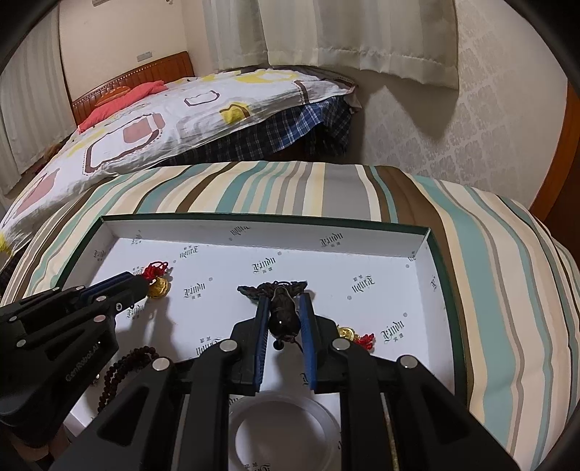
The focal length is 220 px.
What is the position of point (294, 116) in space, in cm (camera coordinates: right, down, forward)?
(3.8, -42.2, 62.3)

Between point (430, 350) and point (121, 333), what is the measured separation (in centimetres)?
23.6

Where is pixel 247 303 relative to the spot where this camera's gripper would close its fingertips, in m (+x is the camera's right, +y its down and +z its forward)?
(-0.026, 0.003, 0.026)

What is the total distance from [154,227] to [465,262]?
29.7 centimetres

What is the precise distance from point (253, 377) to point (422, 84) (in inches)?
30.56

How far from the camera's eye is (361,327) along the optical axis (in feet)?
0.448

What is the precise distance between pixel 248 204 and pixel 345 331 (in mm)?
150

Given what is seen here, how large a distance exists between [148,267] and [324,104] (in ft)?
2.209

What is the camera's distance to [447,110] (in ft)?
1.376

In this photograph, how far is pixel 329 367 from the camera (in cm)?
6.9

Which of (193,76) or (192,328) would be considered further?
(193,76)

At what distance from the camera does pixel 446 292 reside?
0.114 m

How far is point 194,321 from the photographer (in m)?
0.148

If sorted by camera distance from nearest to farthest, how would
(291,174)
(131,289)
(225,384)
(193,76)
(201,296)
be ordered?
(225,384), (131,289), (201,296), (291,174), (193,76)

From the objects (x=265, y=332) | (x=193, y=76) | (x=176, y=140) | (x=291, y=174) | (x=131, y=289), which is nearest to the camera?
(x=265, y=332)

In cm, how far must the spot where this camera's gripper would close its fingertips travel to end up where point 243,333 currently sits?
4.7

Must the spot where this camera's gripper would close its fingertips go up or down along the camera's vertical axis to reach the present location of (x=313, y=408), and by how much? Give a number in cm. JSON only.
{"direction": "down", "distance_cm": 5.5}

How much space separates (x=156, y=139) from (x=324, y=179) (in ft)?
1.588

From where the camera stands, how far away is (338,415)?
10.1 centimetres

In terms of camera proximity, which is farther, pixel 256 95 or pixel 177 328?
pixel 256 95

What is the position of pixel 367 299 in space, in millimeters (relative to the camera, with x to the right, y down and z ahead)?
(61, 37, 149)

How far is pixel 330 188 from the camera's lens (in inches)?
8.78

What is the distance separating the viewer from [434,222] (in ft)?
0.595

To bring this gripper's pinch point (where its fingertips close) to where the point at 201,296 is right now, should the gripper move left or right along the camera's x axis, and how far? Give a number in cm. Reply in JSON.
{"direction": "left", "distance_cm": 6.4}

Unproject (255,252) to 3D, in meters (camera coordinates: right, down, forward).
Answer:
(-0.023, 0.003, 0.184)

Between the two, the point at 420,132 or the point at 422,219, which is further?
the point at 420,132

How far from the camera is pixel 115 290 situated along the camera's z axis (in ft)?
0.372
